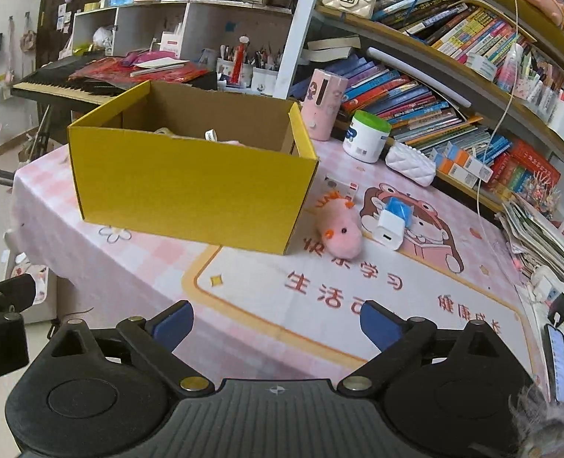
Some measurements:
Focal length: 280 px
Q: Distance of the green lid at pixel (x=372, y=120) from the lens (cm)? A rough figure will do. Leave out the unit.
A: 55
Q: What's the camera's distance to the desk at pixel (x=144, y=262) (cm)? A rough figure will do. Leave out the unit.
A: 25
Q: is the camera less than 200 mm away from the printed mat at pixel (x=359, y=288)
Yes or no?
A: No.
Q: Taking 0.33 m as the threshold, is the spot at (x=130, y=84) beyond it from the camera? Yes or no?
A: Yes.
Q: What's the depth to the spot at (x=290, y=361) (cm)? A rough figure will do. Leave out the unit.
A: 21
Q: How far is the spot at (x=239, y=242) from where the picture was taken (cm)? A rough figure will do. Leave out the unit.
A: 29
